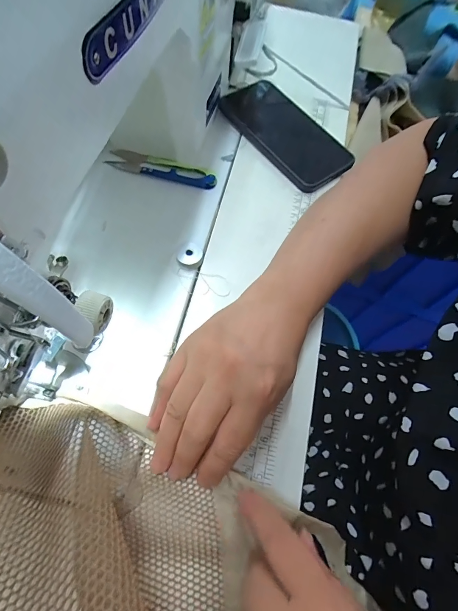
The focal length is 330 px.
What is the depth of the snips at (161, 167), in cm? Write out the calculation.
Opposite edges: (107, 160), (216, 185)
Physical span ≈ 12.0 cm
Span in the image = √((216 − 107)² + (185 − 160)²) = 112 px
Depth = focal length × physical span / span in the image = 330 × 12.0 / 112 = 35.4 cm
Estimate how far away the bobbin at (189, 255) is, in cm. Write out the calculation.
Opposite edges: (198, 246), (183, 266)
Physical span ≈ 2.4 cm
Span in the image = √((198 − 183)² + (266 − 246)²) = 25 px
Depth = focal length × physical span / span in the image = 330 × 2.4 / 25 = 31.7 cm
